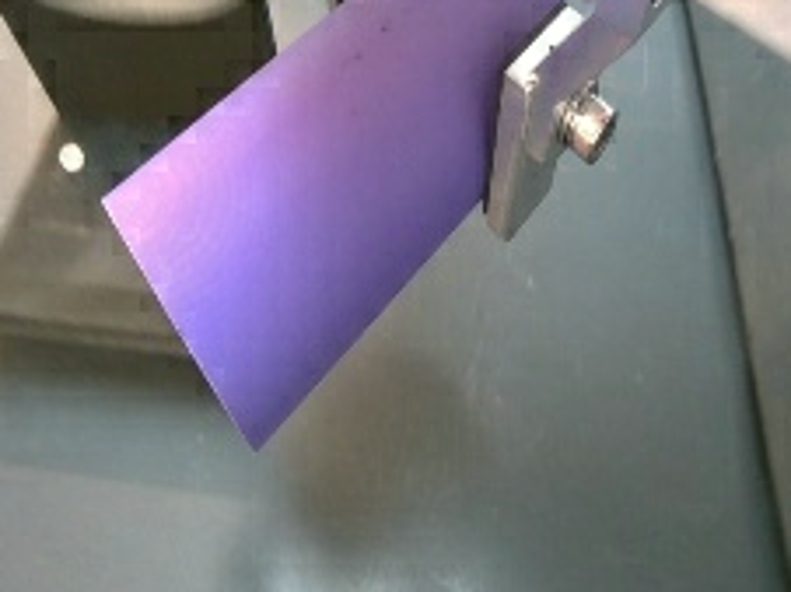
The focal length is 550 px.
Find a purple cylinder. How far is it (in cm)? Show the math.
Position in the image: (278, 225)
Endpoints: (176, 326), (544, 19)
Apparent size = sqrt((544 - 176)**2 + (326 - 19)**2) = 479 px
Actual size ~ 9.0 cm
Distance from the camera = focal length * actual size / apparent size = 550 * 9.0 / 479 = 10.3 cm
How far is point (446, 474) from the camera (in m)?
0.206
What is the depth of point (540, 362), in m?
0.224
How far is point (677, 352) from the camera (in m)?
0.226
